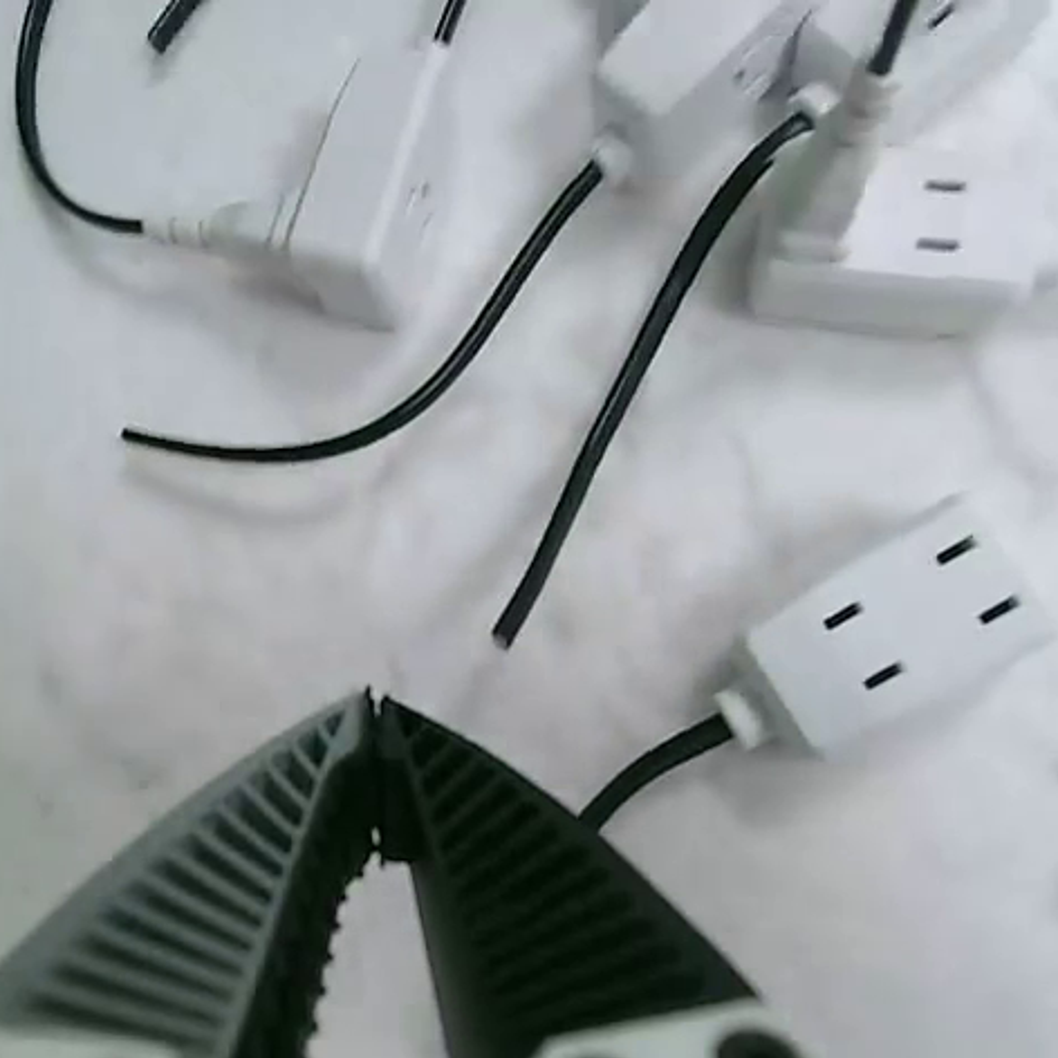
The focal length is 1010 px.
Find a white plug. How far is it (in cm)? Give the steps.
Pixel: (341, 236)
Edges: (274, 277), (371, 55)
Apparent size = sqrt((371 - 274)^2 + (277 - 55)^2) = 242 px
True size ≈ 4.9 cm
Distance = focal length * true size / apparent size = 1010 * 4.9 / 242 = 20.5 cm
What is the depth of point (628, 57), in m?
0.195
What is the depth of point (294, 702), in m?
0.208
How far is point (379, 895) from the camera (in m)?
0.196
